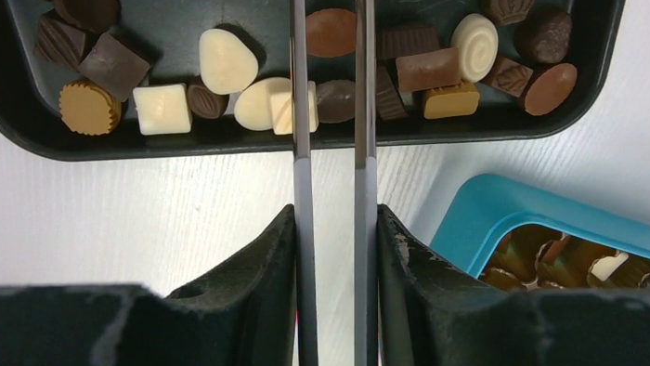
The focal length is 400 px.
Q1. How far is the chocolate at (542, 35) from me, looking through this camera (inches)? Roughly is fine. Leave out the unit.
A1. 9

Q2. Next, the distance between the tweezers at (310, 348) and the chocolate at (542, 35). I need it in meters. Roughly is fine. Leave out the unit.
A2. 0.21

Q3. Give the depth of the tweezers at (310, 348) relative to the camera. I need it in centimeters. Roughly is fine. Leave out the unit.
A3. 11

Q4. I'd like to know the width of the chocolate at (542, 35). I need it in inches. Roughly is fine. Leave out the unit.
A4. 1

